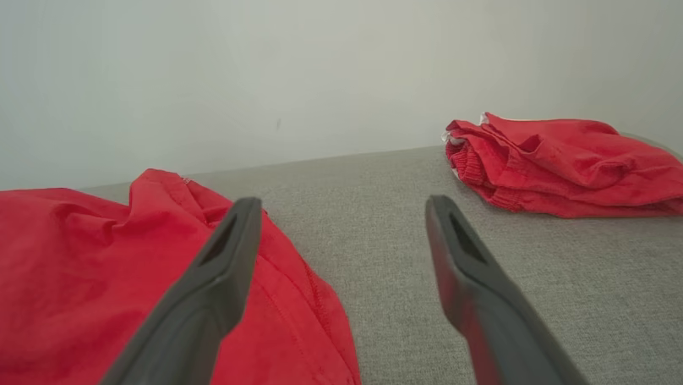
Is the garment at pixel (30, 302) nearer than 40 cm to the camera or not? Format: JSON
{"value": true}

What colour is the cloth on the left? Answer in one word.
red

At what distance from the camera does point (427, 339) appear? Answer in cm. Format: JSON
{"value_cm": 23}

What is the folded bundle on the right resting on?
a grey surface

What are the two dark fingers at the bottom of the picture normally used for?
gripping objects

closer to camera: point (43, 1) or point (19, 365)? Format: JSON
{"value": "point (19, 365)"}

